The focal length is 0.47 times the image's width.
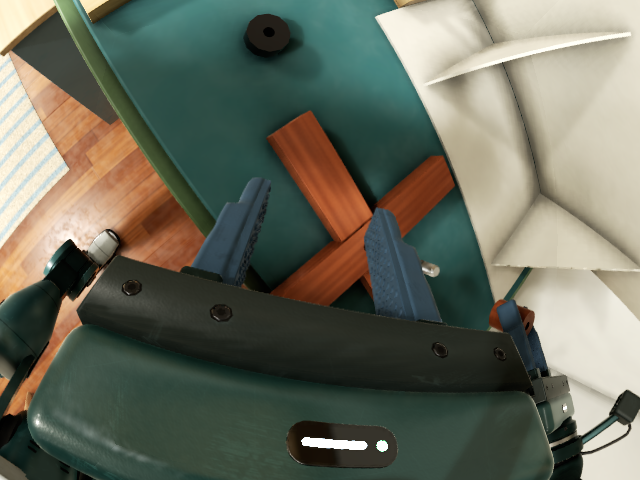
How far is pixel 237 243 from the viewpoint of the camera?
9.8 cm

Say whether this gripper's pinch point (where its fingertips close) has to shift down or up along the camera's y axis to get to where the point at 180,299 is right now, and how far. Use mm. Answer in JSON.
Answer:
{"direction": "down", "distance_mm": 27}

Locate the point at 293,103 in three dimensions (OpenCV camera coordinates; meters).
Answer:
(-0.021, -0.108, 0.221)

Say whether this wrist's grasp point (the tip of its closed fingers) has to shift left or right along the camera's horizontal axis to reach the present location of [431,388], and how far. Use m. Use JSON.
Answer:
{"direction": "right", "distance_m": 0.024}

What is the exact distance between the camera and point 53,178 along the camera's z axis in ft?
2.540

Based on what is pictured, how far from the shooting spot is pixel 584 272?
0.467m

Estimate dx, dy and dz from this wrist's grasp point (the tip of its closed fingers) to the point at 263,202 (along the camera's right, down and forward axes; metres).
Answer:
(-0.024, -0.001, -0.026)

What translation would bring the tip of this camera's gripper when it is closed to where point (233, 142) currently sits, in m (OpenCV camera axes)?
(-0.064, -0.057, 0.057)

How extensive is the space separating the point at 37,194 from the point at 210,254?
120.9 centimetres

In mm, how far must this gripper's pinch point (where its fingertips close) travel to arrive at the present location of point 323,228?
102

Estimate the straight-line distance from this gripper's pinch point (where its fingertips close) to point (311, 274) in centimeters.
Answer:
9.5

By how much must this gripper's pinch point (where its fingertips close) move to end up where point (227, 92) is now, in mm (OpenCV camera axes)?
(-68, -94, 47)

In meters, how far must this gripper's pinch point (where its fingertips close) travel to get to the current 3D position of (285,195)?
0.089

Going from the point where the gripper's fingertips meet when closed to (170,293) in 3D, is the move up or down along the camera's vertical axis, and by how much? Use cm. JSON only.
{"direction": "down", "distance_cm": 2.6}

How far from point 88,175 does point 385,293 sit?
1.149 m

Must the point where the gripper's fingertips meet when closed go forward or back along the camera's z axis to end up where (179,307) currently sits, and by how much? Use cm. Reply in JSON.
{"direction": "back", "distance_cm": 9.6}

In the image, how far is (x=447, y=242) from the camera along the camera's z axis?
0.323m

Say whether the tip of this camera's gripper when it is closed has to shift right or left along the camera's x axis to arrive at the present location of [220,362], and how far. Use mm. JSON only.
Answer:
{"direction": "left", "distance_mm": 18}

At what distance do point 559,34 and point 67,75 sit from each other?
73.3 centimetres

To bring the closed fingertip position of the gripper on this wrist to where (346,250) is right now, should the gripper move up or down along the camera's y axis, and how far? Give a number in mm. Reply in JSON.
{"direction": "down", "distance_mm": 24}
